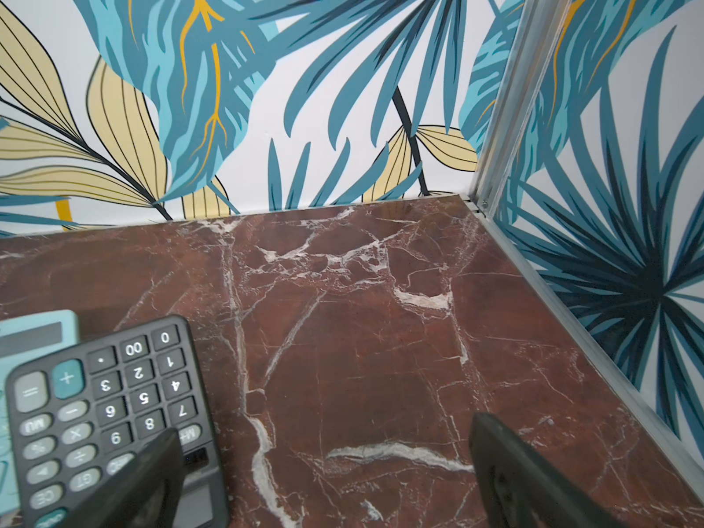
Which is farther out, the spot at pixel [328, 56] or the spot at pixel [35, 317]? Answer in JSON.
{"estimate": "spot at pixel [328, 56]"}

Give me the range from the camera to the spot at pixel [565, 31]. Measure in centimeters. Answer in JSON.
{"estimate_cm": 37.2}

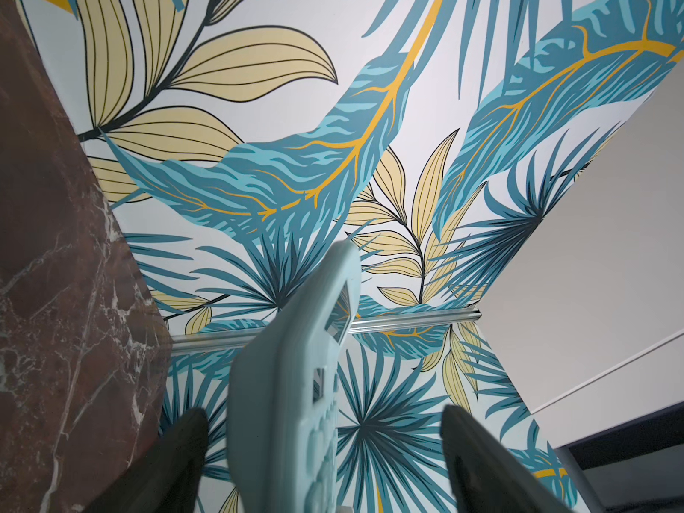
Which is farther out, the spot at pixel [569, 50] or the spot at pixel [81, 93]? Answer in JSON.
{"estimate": "spot at pixel [569, 50]"}

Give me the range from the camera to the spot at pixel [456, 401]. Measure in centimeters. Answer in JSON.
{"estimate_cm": 80.8}

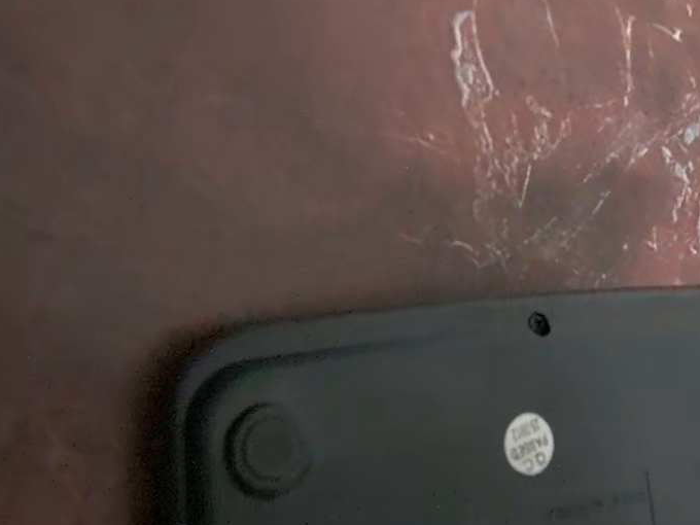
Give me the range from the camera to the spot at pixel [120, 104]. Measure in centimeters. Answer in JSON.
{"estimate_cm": 10.3}

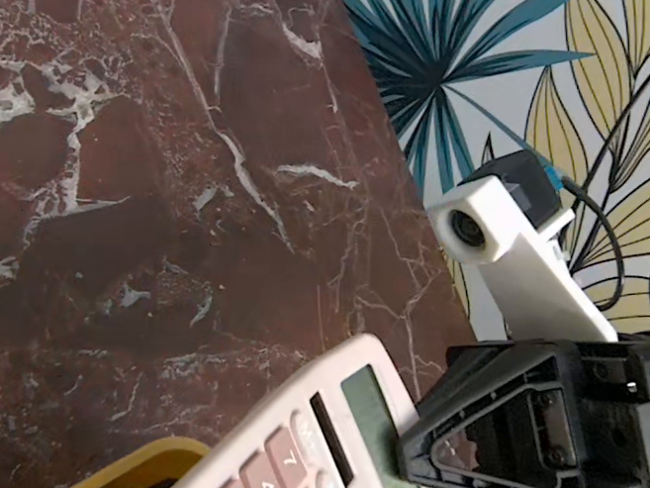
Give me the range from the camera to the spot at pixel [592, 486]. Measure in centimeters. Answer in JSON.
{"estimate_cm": 30.5}

